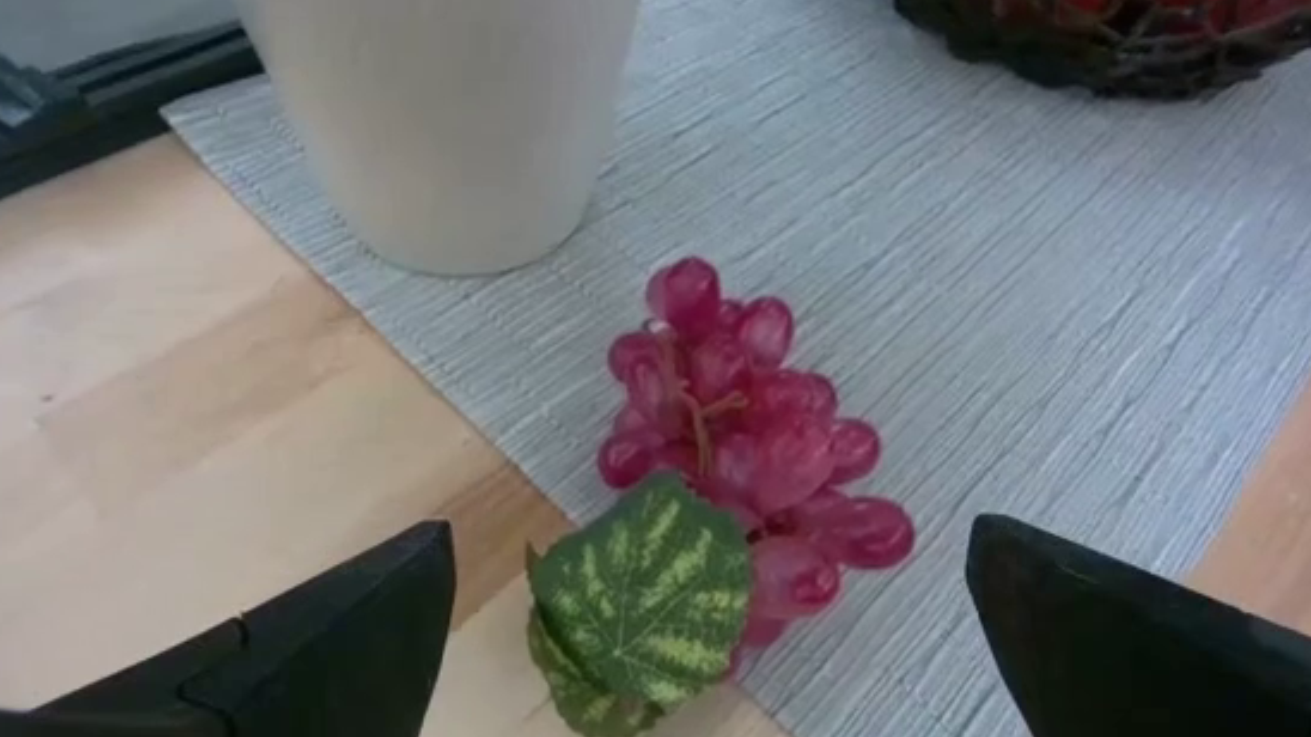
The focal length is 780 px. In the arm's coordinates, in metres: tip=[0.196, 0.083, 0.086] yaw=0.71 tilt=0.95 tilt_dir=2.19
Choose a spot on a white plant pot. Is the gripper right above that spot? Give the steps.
White plant pot: at (446, 77)
Where the gripper would land: (663, 661)
Gap right in the picture ≈ -0.058 m
Gap up in the picture ≈ 0.134 m
Picture right, in the arm's axes = (cos(yaw), sin(yaw)) = (cos(0.71), sin(0.71)) = (0.758, 0.652)
Picture up, in the arm's axes = (-sin(yaw), cos(yaw)) = (-0.652, 0.758)
Move = gap right × picture right + gap up × picture up = -0.058 × (0.758, 0.652) + 0.134 × (-0.652, 0.758) = (-0.131, 0.064) m
Goal = tip + move = (0.196, 0.083) + (-0.131, 0.064) = (0.065, 0.147) m
Distance to move = √((-0.131)² + 0.064²) = 0.146 m
Lined up (within 0.02 m)? 0.146 ≥ 0.02, so no
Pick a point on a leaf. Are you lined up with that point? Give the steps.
Leaf: at (642, 580)
Where the gripper would land: (663, 661)
Gap right in the picture ≈ -0.004 m
Gap up in the picture ≈ 0.017 m
Picture right, in the arm's axes = (cos(yaw), sin(yaw)) = (cos(0.71), sin(0.71)) = (0.758, 0.652)
Picture up, in the arm's axes = (-sin(yaw), cos(yaw)) = (-0.652, 0.758)
Move = gap right × picture right + gap up × picture up = -0.004 × (0.758, 0.652) + 0.017 × (-0.652, 0.758) = (-0.014, 0.010) m
Goal = tip + move = (0.196, 0.083) + (-0.014, 0.010) = (0.182, 0.093) m
Distance to move = √((-0.014)² + 0.010²) = 0.017 m
Lined up (within 0.02 m)? 0.017 < 0.02, so yes
